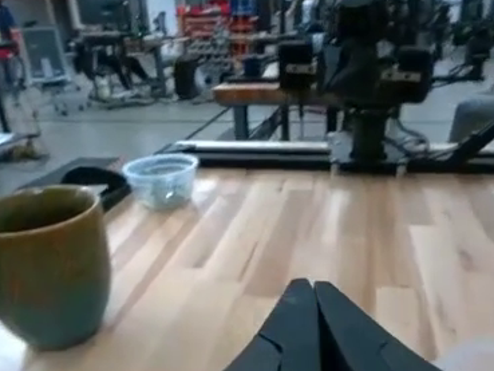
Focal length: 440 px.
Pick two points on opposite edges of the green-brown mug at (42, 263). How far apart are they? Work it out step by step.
Real size ≈ 13.4 cm
Edge pixels: (19, 192), (70, 346)
Size in pixels = √((70 - 19)² + (346 - 192)²) = 162 px
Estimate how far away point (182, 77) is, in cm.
470.3
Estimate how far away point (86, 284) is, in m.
0.33
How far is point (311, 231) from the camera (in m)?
0.53
